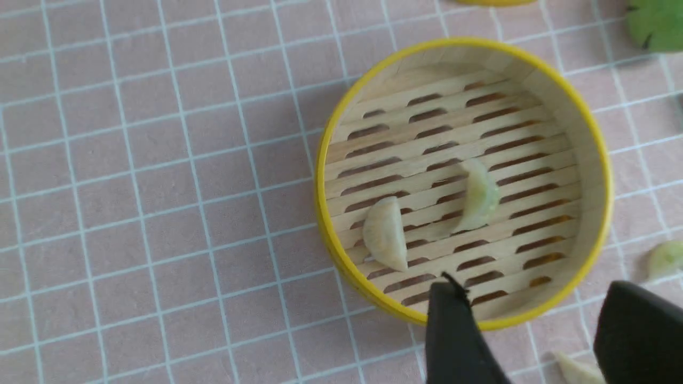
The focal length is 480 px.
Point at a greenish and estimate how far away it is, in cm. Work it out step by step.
Position in the image: (478, 196)
Edges: (474, 228), (482, 163)
Apparent size = √((482 - 474)² + (228 - 163)²) = 65 px
Actual size ≈ 5.2 cm
Distance from the camera = focal length · actual size / apparent size = 480 · 5.2 / 65 = 38.4 cm
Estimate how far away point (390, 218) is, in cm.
37.9
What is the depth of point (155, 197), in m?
0.398
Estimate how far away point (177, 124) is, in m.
0.409
